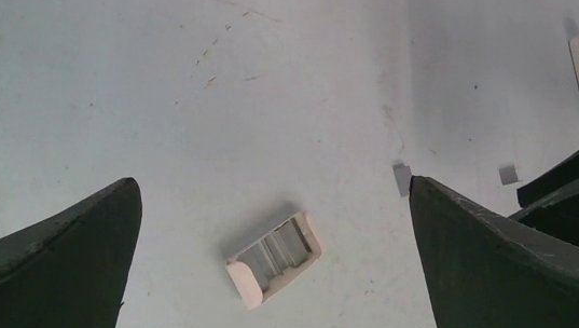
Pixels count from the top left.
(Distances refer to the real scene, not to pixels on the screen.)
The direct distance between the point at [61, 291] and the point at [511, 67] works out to 49.1cm.
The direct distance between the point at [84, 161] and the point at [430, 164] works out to 27.0cm.
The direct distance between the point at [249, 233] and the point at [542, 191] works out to 19.9cm.
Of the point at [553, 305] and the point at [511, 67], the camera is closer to the point at [553, 305].
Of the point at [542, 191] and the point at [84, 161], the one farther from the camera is the point at [542, 191].
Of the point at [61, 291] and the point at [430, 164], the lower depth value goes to the point at [61, 291].
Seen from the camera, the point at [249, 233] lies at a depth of 29.4cm.
